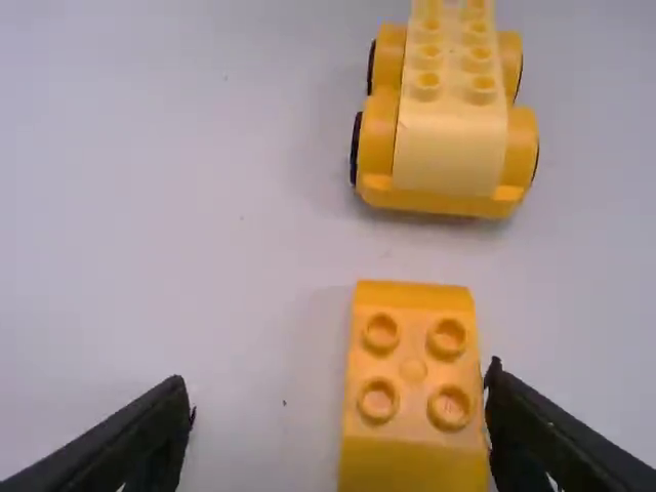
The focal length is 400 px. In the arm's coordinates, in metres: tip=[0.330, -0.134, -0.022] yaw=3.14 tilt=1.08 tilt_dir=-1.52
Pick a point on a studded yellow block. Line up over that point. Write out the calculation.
Studded yellow block: pixel (413, 438)
Spot straight below the gripper: (338, 395)
Gap right in the picture ≈ 0.016 m
Gap up in the picture ≈ -0.011 m
Picture right, in the arm's axes = (cos(yaw), sin(yaw)) = (cos(3.14), sin(3.14)) = (-1.000, 0.002)
Picture up, in the arm's axes = (-sin(yaw), cos(yaw)) = (-0.002, -1.000)
Move = gap right × picture right + gap up × picture up = 0.016 × (-1.000, 0.002) + (-0.011) × (-0.002, -1.000) = (-0.016, 0.011) m
Target = tip + move = (0.330, -0.134) + (-0.016, 0.011) = (0.314, -0.123) m
Length of the move = √((-0.016)² + 0.011²) = 0.019 m
Lined up already (within 0.02 m)? 0.019 < 0.02, so yes
